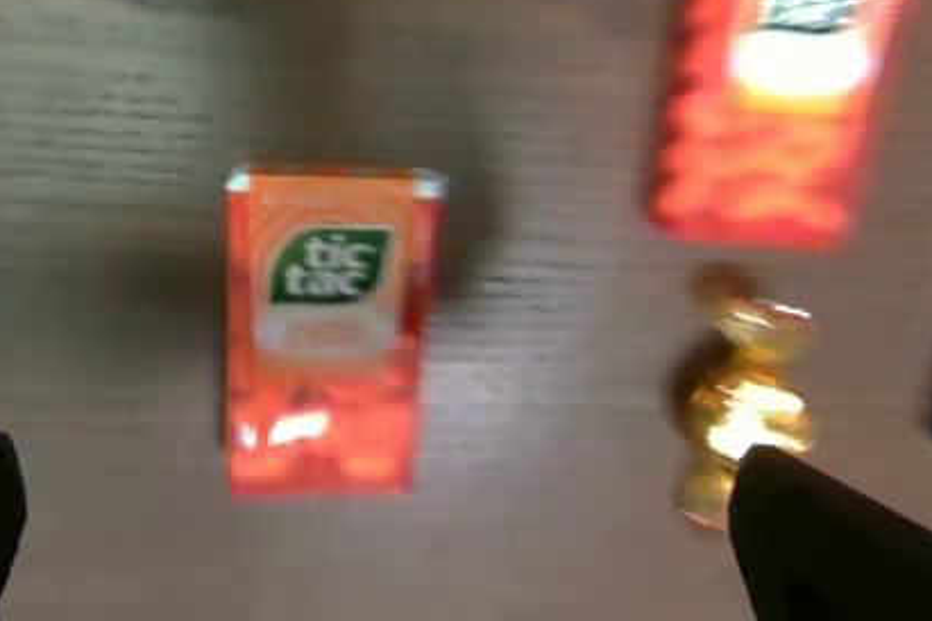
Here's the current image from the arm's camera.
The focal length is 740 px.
The estimated width of the orange box at x=334, y=225 is 36 mm.
The orange box at x=334, y=225 is at a depth of 134 mm.
